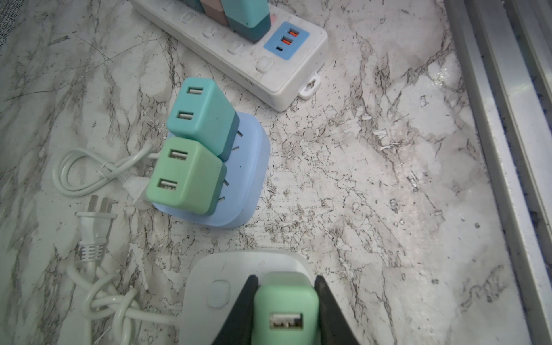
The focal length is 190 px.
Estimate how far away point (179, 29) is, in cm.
21.4
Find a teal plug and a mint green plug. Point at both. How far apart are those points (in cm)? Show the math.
Teal plug: at (199, 113), depth ≈ 12.0 cm
Mint green plug: at (285, 314), depth ≈ 7.2 cm
Offset across the image ≈ 10.0 cm
Depth offset = 12.0 − 7.2 = 4.8 cm
Straight-line distance = √(offset across the image² + depth offset²) = √(10.0² + 4.8²) = 11.1 cm
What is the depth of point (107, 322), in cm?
17.1
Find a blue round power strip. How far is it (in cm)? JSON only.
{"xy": [247, 185], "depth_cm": 15.2}
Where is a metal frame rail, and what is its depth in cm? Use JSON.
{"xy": [508, 149], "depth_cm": 15.0}
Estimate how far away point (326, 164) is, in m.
0.175
